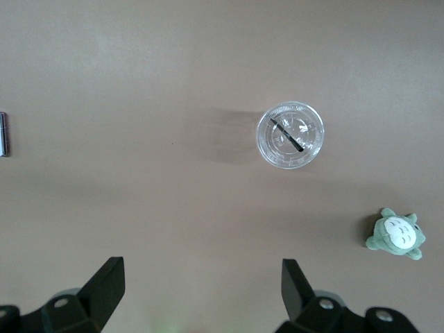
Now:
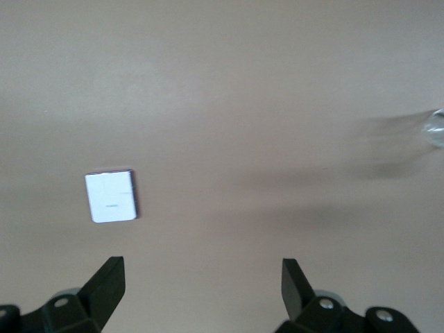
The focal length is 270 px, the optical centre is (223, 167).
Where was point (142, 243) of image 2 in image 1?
[10, 179]
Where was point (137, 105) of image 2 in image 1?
[14, 57]
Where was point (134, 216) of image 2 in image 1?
[3, 154]
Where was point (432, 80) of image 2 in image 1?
[269, 86]
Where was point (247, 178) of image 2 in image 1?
[105, 140]
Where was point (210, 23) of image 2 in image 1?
out of view
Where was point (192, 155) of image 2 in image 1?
[60, 110]
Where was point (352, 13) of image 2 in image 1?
[209, 14]
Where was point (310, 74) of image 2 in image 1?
[167, 60]
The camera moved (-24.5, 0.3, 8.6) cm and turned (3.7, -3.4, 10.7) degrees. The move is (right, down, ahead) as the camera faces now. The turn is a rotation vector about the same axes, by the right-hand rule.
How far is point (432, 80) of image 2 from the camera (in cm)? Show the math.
Same point in image 1: (269, 86)
Lens distortion: small
With the camera's turn undone = (269, 86) rotated by (-3.7, 3.4, -10.7) degrees = (270, 95)
Disparity in x = 270 - 432 = -162 px
Pixels from centre = 270 - 223 = 47 px
Depth = (focal length * move right - pixels from centre * move ahead) / disparity = (270 * (-24.5) - 47 * 8.6) / (-162) = (-6615 - 404.2) / (-162) = -7019.2 / (-162) = 43.3 cm
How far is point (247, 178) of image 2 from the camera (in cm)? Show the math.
Same point in image 1: (105, 140)
Lens distortion: small
With the camera's turn undone = (105, 140) rotated by (-3.7, 3.4, -10.7) degrees = (122, 178)
Disparity in x = 122 - 247 = -125 px
Pixels from centre = 122 - 223 = -101 px
Depth = (focal length * move right - pixels from centre * move ahead) / disparity = (270 * (-24.5) - (-101) * 8.6) / (-125) = (-6615 - (-868.6)) / (-125) = -5746.4 / (-125) = 46.0 cm
